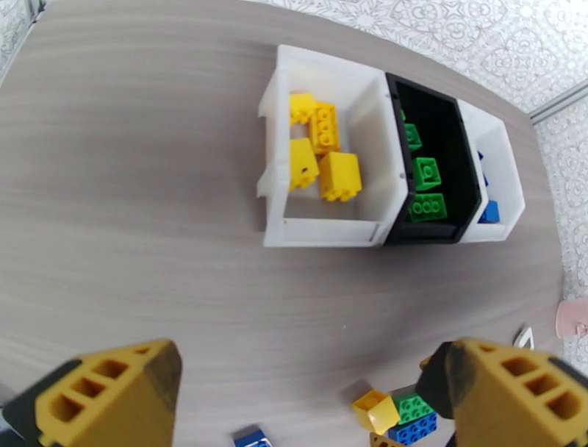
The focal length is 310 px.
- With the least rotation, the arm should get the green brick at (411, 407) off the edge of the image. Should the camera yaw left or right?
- Left
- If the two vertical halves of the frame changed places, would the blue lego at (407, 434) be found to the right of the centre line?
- No
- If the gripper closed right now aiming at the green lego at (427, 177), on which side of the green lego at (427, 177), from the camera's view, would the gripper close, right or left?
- Left
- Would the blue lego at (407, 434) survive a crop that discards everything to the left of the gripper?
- Yes
